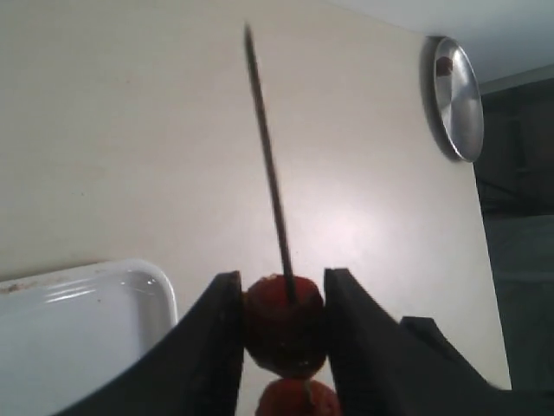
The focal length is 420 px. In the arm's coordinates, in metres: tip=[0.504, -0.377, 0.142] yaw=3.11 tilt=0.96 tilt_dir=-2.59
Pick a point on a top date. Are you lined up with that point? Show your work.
Top date: pixel (286, 326)
Spot straight below the gripper: (281, 302)
Error right in the image: about -0.008 m
Error up in the image: about -0.004 m
Image right, in the arm's axes = (cos(yaw), sin(yaw)) = (cos(3.11), sin(3.11)) = (-1.000, 0.032)
Image up, in the arm's axes = (-sin(yaw), cos(yaw)) = (-0.032, -1.000)
Move = error right * image right + error up * image up = -0.008 * (-1.000, 0.032) + (-0.004) * (-0.032, -1.000) = (0.008, 0.004) m
New position = tip + move = (0.504, -0.377) + (0.008, 0.004) = (0.512, -0.373) m
Length of the move = sqrt(0.008^2 + 0.004^2) = 0.009 m
Lined up (within 0.02 m)? 0.009 < 0.02, so yes
